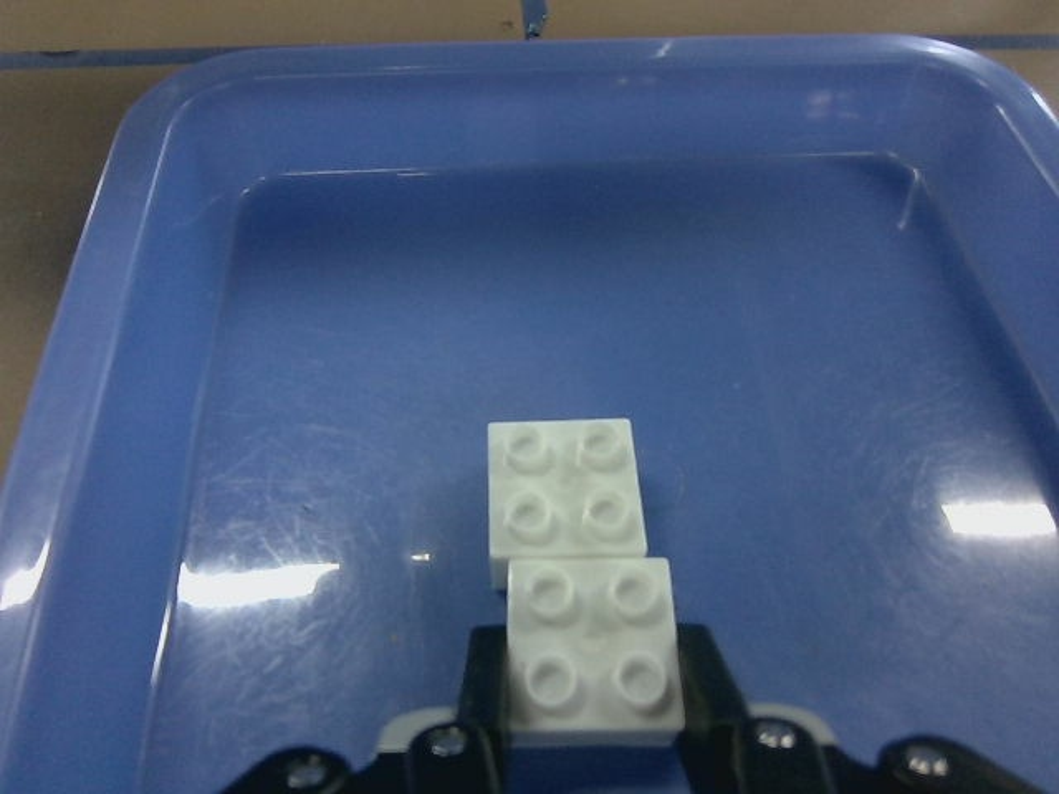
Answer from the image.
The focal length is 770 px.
<question>I'm wondering whether the block at (593, 670) is less wide than 2 centimetres. Answer yes or no.</question>
<answer>no</answer>
<question>Give the depth of the block at (593, 670) relative to the camera. Give it in cm. Reply in plain English.</question>
<answer>14.0 centimetres from the camera.</answer>
<question>what is distance of the shallow blue plastic tray at (770, 248) to the camera
Give it in cm. Reply in plain English.</question>
<answer>23.0 centimetres or so.</answer>
